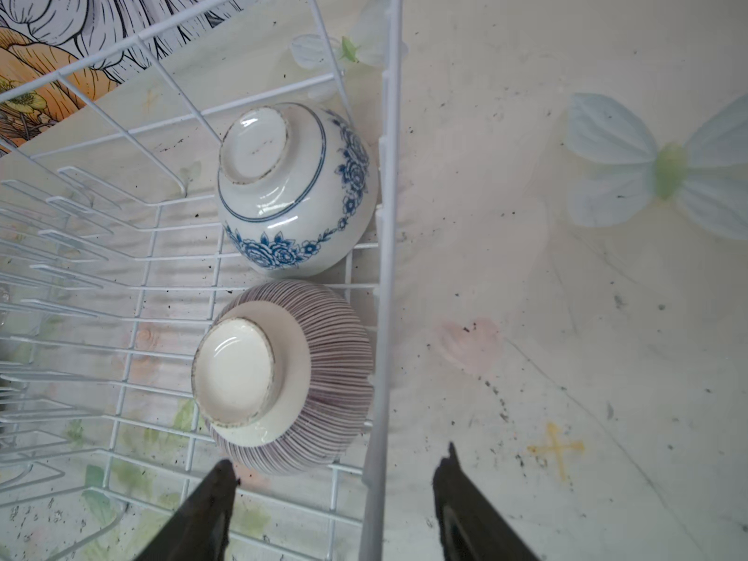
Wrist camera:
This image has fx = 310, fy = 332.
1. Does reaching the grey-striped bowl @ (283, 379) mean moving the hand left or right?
left
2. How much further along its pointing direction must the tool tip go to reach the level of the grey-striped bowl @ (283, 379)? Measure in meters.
0.056 meters
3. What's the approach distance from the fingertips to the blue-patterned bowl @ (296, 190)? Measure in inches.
4.6 inches
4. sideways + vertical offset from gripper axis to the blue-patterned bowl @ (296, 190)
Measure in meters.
0.018 meters left, 0.059 meters up
